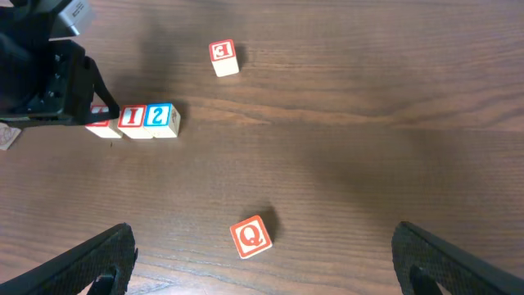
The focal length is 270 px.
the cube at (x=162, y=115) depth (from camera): 12 in
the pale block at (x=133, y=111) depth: 12 in
